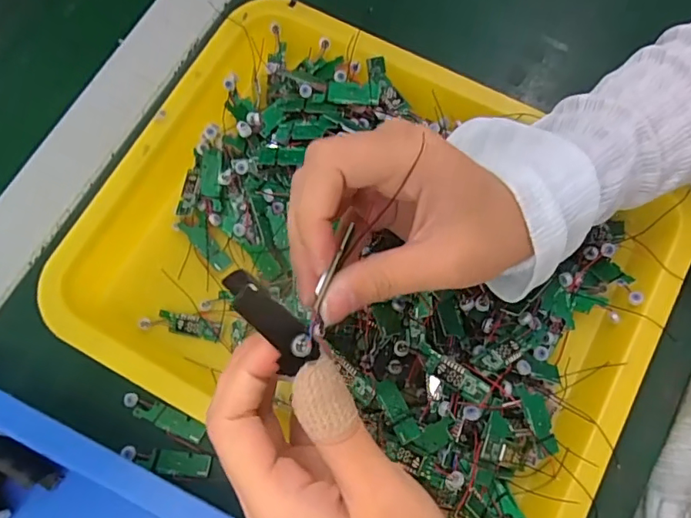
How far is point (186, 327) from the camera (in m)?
0.308
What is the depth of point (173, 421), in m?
0.300
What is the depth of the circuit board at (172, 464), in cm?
29.7
